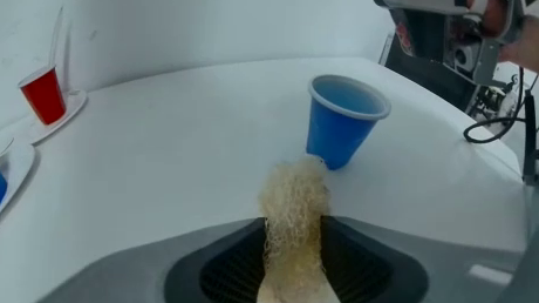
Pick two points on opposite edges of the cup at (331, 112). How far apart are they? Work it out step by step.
Physical span ≈ 6.1 cm
Edges: (310, 94), (364, 139)
Span in pixels = sqrt((364 - 310)^2 + (139 - 94)^2) = 70 px
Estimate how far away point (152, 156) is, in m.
0.160
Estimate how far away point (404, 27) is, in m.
0.155
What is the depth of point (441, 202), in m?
0.167
